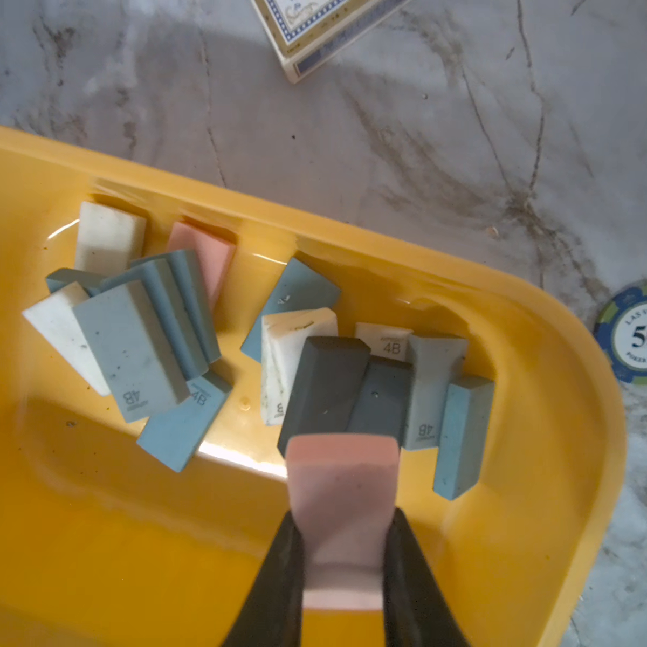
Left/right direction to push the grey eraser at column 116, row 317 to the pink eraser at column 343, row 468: right.
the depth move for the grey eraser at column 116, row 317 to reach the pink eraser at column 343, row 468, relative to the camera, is closer
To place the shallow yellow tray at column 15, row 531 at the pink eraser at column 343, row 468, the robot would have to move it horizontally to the right in the image.
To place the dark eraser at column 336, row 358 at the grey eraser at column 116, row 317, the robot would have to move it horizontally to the left in the image.
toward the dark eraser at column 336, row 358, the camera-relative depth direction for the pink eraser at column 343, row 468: farther
